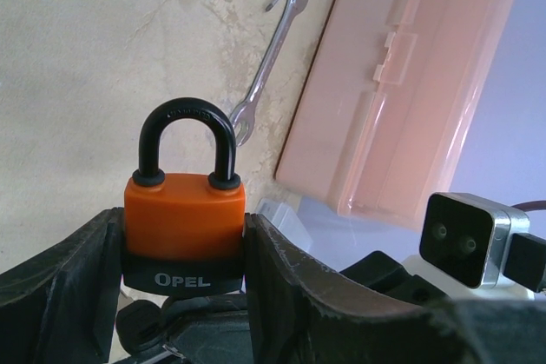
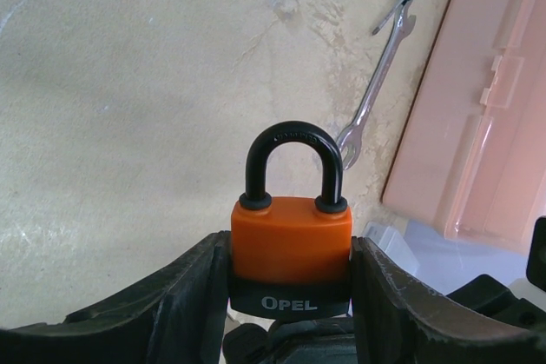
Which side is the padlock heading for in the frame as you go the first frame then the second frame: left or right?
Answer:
right
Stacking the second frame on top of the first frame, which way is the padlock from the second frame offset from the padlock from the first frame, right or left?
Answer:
right
